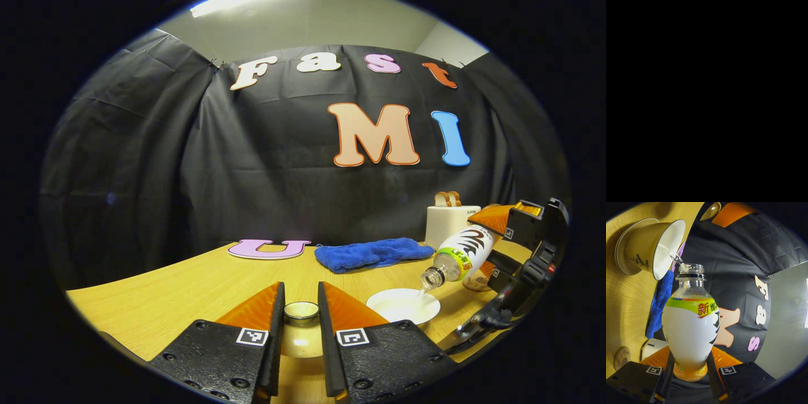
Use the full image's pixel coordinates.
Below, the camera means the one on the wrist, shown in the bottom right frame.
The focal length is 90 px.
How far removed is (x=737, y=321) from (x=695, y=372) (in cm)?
68.8

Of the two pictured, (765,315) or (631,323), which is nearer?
(631,323)

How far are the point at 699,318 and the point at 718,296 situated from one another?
2.082 ft

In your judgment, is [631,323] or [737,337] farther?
[737,337]

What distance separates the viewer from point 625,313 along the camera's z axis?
0.12 m

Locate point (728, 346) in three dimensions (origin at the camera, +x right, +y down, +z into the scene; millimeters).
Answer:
(183, 386, 633)

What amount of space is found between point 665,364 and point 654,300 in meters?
0.29

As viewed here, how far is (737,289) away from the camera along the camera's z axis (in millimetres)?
808

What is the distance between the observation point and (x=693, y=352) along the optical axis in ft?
0.26

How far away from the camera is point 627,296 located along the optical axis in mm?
119

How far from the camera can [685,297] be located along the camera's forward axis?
80 mm

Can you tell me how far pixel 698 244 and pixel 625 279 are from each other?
888mm

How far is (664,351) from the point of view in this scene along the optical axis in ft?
0.32

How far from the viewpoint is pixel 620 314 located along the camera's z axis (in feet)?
0.34

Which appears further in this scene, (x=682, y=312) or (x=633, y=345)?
(x=633, y=345)

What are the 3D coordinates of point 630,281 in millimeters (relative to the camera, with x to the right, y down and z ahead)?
(-131, -46, 110)

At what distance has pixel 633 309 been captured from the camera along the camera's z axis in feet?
0.51
